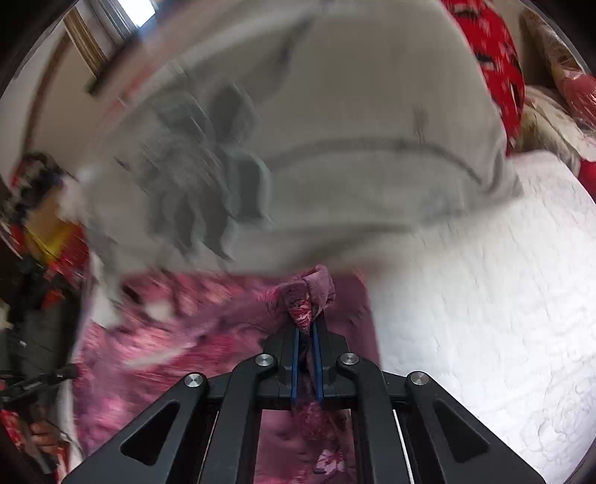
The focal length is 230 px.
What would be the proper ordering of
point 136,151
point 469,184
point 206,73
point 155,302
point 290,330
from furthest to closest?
point 155,302, point 136,151, point 469,184, point 206,73, point 290,330

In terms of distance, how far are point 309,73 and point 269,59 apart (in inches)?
1.22

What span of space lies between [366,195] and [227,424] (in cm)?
16.2

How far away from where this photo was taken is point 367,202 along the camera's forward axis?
0.167 meters

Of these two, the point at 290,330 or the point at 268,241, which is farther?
the point at 268,241

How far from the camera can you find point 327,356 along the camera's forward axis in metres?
0.080

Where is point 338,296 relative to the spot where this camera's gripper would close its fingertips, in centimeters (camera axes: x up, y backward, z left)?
(0.8, -1.8, -2.3)

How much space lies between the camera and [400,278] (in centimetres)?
16.4

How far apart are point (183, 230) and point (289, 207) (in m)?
0.111

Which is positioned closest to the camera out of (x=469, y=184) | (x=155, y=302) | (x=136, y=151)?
(x=469, y=184)

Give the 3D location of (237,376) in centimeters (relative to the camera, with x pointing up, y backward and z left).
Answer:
(-4.2, -6.7, 2.1)

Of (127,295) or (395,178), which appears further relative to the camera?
(127,295)

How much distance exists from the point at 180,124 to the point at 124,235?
16.8 centimetres

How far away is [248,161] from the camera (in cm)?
16.2

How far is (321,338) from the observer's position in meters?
0.091

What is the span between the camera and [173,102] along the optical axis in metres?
0.145

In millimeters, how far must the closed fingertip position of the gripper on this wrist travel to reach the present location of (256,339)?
55

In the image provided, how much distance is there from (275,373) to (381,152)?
0.147m

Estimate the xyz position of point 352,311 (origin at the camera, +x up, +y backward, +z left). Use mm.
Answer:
(-37, -137, -32)

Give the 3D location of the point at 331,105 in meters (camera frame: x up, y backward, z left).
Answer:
(0.098, -0.129, -0.020)

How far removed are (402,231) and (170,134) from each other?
0.226 metres

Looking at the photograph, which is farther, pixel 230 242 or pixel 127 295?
pixel 127 295

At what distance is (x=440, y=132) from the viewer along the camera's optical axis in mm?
125

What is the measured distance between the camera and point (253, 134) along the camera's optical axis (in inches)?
5.95

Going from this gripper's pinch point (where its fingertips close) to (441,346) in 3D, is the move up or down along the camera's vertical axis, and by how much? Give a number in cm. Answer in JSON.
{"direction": "down", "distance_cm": 2.6}

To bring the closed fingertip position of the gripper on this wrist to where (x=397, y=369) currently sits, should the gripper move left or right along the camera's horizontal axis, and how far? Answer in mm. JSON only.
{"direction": "right", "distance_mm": 62}

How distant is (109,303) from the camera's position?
0.983ft
